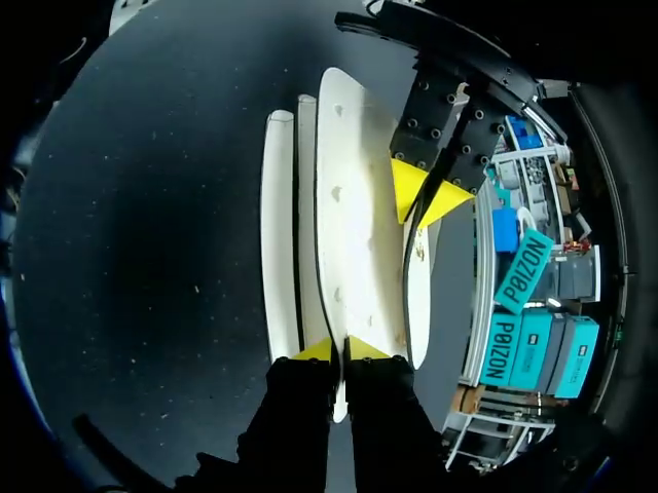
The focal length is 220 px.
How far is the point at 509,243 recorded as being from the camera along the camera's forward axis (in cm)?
71.4

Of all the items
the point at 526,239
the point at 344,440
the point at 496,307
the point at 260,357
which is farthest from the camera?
the point at 496,307

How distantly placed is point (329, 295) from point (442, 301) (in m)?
0.275

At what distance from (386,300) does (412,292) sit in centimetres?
2.6

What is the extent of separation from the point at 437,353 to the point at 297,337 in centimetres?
27.7

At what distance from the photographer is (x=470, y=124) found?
0.257ft

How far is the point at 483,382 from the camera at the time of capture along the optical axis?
2.369 ft

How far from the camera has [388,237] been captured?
13.4 cm

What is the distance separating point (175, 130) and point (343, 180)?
0.109m

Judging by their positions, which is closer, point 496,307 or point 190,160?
point 190,160

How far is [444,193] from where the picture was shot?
0.346 feet

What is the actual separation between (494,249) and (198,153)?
3.251ft

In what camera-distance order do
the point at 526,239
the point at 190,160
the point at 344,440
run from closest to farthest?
the point at 190,160, the point at 344,440, the point at 526,239

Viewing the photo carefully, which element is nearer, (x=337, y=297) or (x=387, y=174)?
(x=337, y=297)

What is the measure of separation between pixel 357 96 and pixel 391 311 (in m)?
0.142

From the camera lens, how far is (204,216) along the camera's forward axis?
104mm

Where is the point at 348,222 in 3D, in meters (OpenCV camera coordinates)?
(0.004, -0.016, 0.110)

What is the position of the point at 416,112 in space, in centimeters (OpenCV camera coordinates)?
(3.6, -6.8, 8.3)

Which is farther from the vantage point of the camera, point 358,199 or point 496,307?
point 496,307

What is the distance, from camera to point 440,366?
32.3 centimetres

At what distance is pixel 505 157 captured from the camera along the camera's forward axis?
192.8 cm

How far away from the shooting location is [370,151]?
122 mm

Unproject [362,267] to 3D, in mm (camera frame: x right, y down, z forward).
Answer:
(12, 7, 118)
